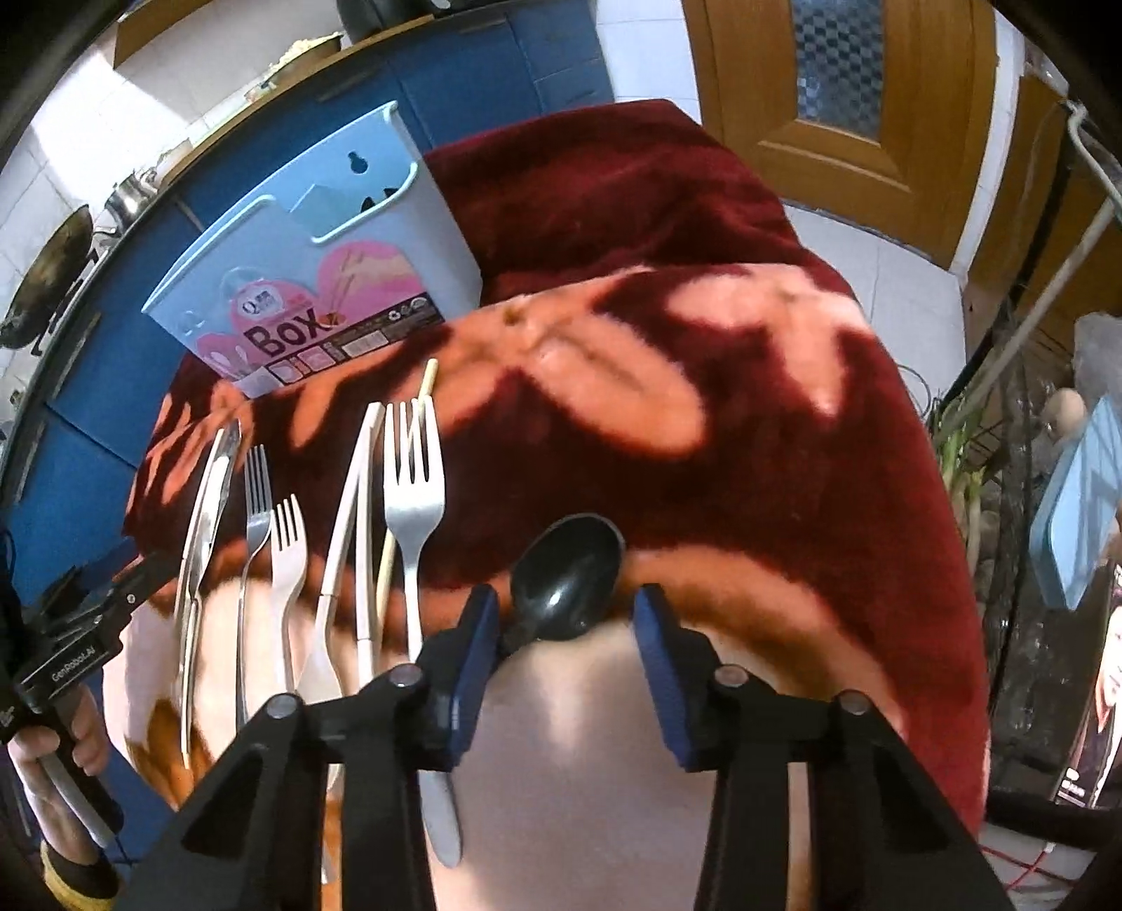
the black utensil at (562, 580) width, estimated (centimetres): 3
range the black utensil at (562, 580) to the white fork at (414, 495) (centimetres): 7
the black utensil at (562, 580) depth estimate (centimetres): 12
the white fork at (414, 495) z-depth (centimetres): 15
